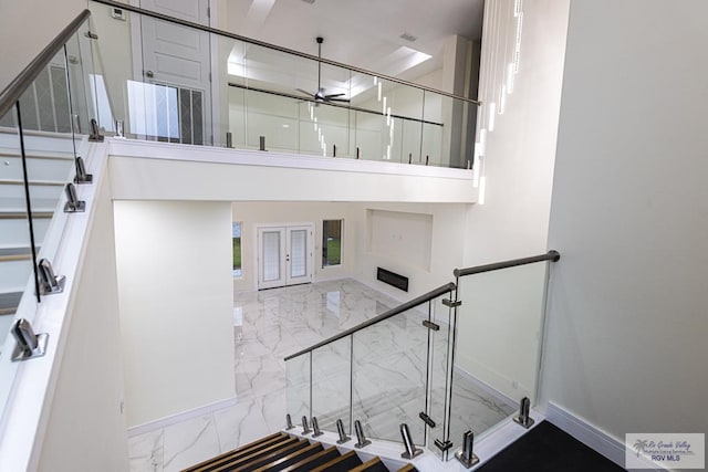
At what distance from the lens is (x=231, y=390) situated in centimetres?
439

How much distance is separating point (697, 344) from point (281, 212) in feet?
28.3

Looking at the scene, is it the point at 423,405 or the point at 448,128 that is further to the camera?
the point at 448,128

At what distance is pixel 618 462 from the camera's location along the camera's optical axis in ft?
5.65

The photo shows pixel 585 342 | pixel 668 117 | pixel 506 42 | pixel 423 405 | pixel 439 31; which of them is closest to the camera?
pixel 668 117

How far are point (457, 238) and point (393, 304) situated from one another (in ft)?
10.1

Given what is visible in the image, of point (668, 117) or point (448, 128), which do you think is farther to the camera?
point (448, 128)

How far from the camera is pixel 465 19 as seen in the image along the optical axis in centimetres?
575

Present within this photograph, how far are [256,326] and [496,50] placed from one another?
6.72 meters

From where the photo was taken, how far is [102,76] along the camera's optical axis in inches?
123

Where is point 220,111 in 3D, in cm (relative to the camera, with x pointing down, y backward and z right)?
(-152, -393, -162)

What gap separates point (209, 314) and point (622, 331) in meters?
4.03

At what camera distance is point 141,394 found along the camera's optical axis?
3.85 meters

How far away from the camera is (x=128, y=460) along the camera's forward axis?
10.8ft

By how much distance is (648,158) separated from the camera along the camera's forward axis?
5.33 feet

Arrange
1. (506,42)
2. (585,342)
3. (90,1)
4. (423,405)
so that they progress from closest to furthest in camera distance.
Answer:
(585,342) < (423,405) < (90,1) < (506,42)

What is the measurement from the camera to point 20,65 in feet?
11.8

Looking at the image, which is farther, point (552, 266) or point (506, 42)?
point (506, 42)

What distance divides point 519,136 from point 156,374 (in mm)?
5701

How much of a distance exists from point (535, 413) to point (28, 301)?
9.20 feet

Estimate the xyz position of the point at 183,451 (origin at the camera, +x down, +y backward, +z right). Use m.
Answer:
(2.46, -3.70, -1.95)

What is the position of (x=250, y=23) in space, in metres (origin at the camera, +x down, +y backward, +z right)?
(-4.06, -6.20, -1.98)

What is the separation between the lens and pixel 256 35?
6777 millimetres
